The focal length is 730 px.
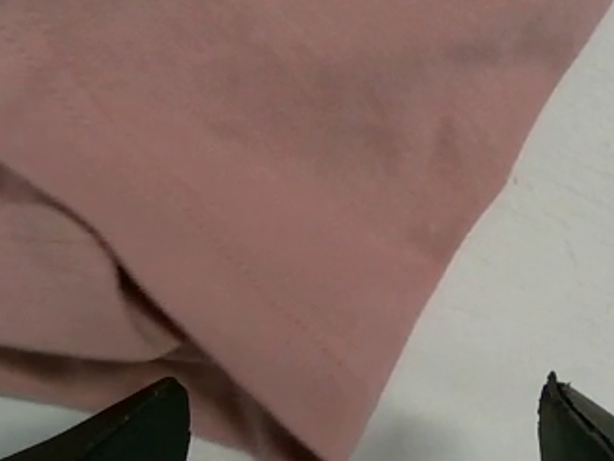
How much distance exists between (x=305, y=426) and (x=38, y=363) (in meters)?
0.056

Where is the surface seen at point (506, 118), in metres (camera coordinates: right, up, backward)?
(0.050, 0.028, -0.184)

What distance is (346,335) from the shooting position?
0.166 meters

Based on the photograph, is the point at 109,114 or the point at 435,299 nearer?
the point at 109,114

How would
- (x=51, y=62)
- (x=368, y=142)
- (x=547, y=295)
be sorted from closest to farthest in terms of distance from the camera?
(x=51, y=62) < (x=368, y=142) < (x=547, y=295)

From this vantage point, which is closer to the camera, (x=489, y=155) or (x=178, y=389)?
(x=178, y=389)

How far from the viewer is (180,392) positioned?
145 mm

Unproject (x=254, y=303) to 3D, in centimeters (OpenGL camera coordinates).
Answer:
(-1.1, -1.5, -15.5)

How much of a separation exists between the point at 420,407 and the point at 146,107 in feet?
0.317

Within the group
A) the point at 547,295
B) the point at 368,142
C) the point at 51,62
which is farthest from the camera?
the point at 547,295

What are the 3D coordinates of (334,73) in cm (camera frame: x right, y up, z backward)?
(0.7, 3.4, -16.6)

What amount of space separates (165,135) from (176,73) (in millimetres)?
13

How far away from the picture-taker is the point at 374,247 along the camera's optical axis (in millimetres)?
172

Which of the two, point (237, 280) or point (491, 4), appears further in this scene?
point (491, 4)

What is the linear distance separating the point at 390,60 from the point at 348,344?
0.214 ft

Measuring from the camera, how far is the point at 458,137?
0.178 metres

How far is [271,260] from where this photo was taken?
0.522 ft

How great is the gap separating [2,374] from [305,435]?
6.2 cm

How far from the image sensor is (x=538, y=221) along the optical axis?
196 millimetres

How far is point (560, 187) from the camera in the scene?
199mm

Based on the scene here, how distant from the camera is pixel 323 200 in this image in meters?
0.167

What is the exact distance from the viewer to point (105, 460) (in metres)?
0.107

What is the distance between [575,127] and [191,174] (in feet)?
0.365
